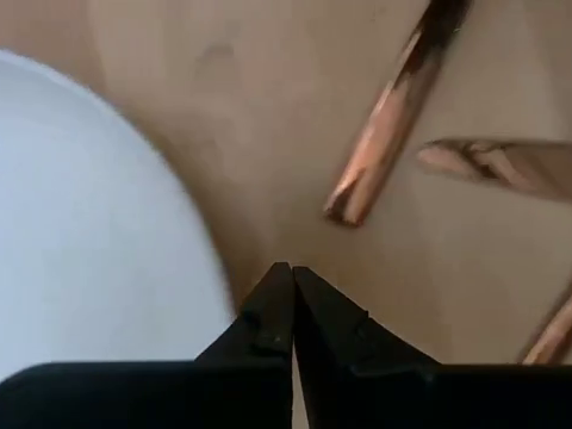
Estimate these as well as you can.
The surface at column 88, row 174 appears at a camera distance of 0.115m.
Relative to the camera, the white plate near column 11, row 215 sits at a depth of 0.118m.
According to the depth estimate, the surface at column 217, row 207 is 0.122m from the camera.
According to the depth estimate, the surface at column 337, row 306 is 0.078m from the camera.
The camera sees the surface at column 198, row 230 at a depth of 0.109m.
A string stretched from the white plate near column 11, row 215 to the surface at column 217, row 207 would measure 0.066m.
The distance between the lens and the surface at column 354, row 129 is 0.119m.
